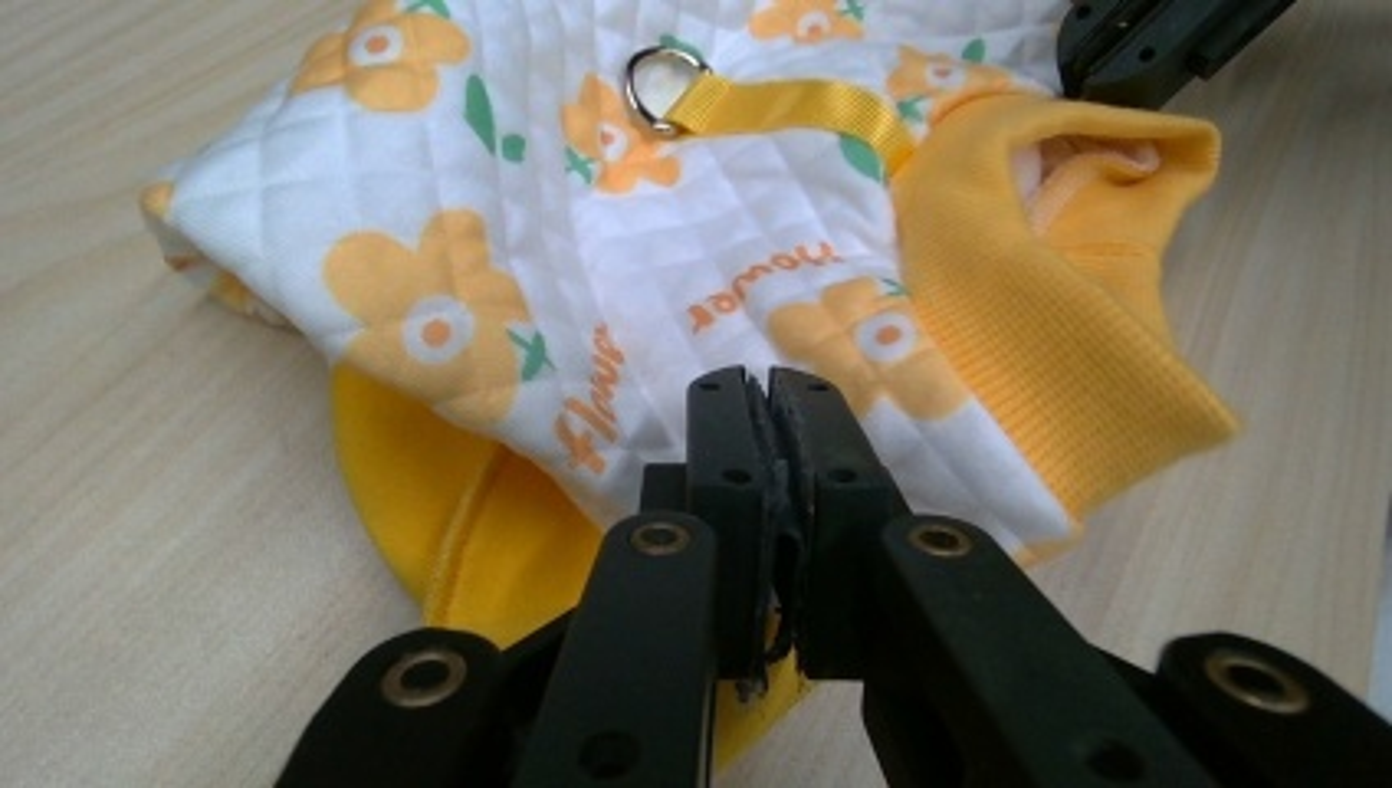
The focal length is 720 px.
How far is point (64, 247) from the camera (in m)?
0.14
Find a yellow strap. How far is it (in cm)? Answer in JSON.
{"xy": [723, 106], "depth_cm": 15.2}
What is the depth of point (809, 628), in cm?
7.7
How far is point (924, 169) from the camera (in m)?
0.13
